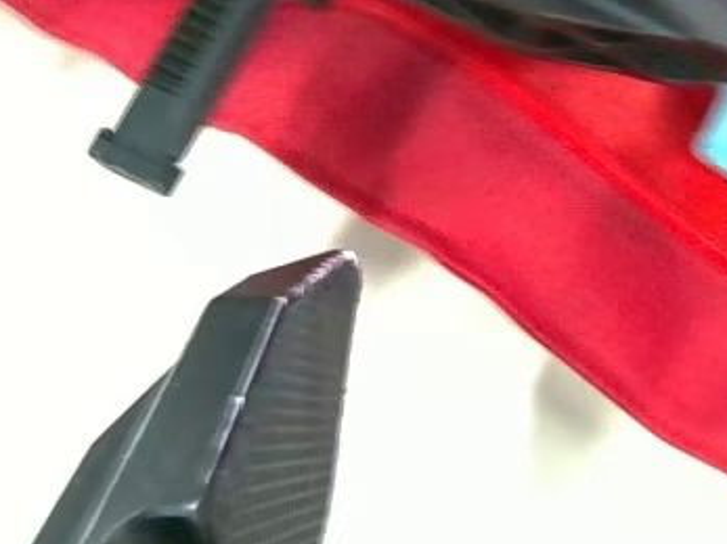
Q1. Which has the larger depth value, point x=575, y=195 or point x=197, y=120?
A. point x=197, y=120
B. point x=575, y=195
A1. B

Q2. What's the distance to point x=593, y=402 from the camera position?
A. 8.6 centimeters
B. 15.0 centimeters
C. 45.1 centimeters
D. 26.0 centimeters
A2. B

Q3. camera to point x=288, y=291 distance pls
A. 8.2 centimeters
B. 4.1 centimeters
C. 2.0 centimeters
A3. A

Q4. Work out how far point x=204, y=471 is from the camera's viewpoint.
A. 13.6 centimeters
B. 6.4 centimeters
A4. B

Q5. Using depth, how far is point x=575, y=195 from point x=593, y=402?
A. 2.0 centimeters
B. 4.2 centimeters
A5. B

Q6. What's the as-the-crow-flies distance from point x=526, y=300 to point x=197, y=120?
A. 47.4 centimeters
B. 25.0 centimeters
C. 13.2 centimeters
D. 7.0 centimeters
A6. D

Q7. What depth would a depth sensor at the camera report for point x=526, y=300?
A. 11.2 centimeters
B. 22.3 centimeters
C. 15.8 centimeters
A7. C

